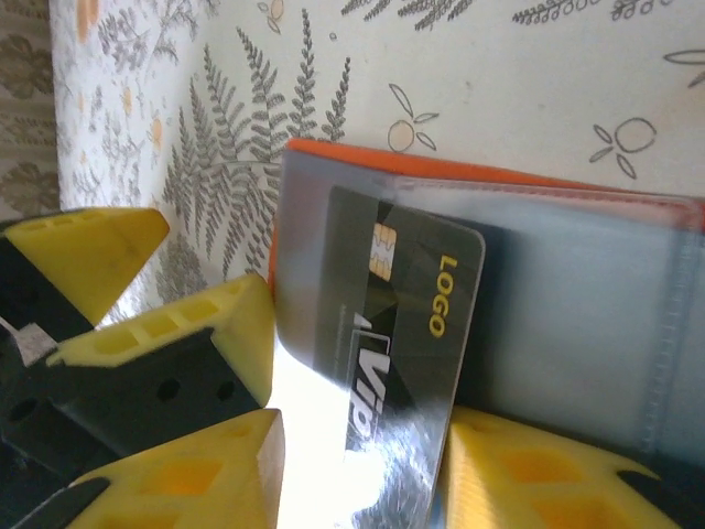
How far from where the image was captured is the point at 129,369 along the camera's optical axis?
10.2cm

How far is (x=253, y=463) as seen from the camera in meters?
0.069

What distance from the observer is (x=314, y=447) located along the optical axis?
140mm

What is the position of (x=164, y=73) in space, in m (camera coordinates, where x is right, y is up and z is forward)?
(-0.099, 0.099, 0.221)

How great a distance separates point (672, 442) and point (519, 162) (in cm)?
5.4

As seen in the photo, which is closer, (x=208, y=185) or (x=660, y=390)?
(x=660, y=390)

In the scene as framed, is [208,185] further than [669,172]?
Yes

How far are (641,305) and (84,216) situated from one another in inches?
8.60

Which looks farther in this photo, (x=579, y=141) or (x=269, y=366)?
(x=269, y=366)

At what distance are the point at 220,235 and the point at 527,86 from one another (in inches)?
5.59

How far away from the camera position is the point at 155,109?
0.768 feet

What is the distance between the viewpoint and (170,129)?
222mm

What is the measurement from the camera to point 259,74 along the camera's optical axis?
0.506 ft

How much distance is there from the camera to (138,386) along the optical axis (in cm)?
10.3

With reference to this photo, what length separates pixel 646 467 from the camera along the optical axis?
0.067 metres

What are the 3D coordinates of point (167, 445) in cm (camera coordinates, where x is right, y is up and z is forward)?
(-3.2, -3.1, 7.3)

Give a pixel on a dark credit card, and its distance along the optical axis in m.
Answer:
[408,298], 0.092 m

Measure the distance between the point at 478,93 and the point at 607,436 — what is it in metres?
0.070
